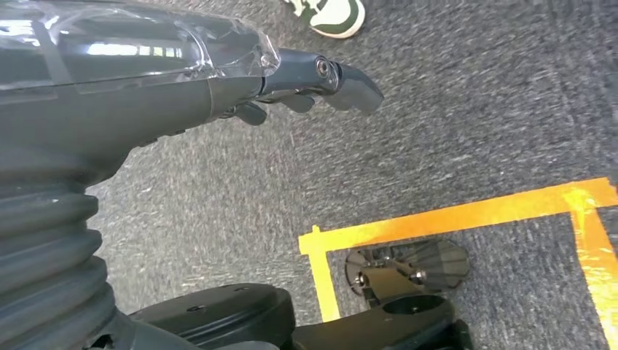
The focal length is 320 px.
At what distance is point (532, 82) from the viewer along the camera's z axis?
44.6 cm

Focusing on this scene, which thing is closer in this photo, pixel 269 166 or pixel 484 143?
pixel 484 143

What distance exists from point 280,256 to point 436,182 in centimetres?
32.7

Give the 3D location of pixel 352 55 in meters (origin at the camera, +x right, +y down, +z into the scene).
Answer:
(0.081, -0.227, 0.584)

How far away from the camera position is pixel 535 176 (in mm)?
439

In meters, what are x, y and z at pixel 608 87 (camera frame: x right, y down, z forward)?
(0.390, -0.118, 0.407)

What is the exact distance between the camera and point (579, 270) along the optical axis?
1.346ft

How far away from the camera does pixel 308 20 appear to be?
0.604 m

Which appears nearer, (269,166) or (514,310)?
(514,310)

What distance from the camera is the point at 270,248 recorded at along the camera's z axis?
64.7cm

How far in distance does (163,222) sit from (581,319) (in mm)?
831

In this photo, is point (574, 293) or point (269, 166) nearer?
point (574, 293)

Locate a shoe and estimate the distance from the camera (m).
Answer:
(328, 14), 0.578 m

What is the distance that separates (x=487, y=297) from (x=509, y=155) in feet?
0.688

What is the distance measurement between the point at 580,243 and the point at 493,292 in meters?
0.128

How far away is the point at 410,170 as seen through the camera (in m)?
0.522

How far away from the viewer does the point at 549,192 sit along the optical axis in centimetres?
43.0

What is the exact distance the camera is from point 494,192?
0.462 meters
